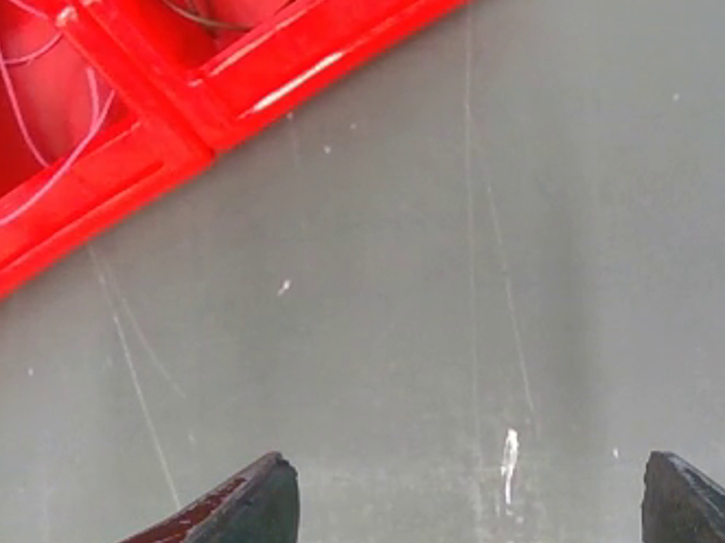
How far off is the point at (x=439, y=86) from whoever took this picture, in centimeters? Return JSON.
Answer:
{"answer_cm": 32.8}
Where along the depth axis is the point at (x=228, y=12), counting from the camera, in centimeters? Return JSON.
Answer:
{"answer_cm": 35.6}
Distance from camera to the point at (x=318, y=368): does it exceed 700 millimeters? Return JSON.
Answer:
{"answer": false}
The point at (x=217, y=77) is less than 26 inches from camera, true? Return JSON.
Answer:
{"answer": true}
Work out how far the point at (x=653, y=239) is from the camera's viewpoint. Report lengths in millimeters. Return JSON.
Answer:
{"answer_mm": 295}
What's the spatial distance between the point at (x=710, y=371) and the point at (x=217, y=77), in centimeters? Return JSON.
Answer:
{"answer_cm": 19.6}
